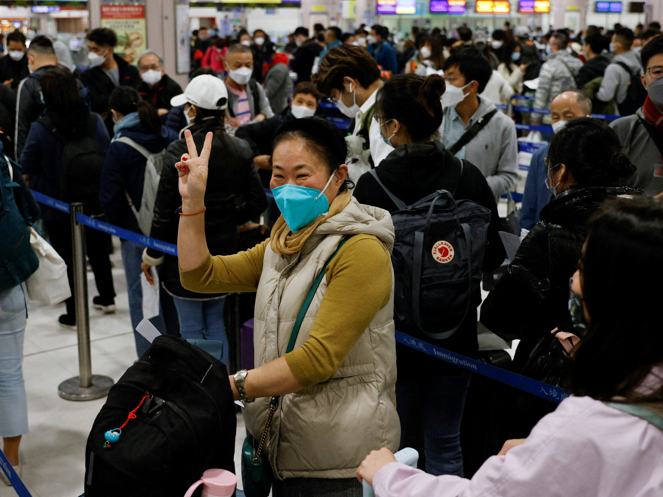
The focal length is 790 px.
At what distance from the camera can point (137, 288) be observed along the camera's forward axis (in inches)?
182

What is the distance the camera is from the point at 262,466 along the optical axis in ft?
6.82

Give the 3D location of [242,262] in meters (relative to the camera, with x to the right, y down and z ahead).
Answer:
(-0.26, 0.04, 2.31)

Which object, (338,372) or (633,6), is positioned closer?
(338,372)

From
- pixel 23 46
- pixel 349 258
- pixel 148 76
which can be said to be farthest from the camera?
pixel 23 46

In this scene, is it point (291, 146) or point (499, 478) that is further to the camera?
point (291, 146)

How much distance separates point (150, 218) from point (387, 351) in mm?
2473

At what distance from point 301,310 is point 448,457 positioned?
46.5 inches

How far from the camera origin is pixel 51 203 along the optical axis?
4.86 m

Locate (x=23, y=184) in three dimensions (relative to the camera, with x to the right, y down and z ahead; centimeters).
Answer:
(-139, -29, 357)

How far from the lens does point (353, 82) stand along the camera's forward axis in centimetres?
441

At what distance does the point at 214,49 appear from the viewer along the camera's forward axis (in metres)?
11.9

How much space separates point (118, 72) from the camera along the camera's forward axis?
7.98 metres

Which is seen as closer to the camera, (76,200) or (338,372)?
(338,372)

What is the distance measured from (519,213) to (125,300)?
3156mm

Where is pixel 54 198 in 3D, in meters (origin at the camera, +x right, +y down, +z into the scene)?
(-1.78, -0.32, 5.08)

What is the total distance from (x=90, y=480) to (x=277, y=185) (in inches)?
34.5

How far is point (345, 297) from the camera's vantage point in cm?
193

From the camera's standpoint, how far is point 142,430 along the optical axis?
181 cm

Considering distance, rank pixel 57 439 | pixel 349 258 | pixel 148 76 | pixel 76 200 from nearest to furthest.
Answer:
pixel 349 258
pixel 57 439
pixel 76 200
pixel 148 76

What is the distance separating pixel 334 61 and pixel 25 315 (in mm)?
2111

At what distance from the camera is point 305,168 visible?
2095 millimetres

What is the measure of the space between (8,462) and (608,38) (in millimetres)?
8553
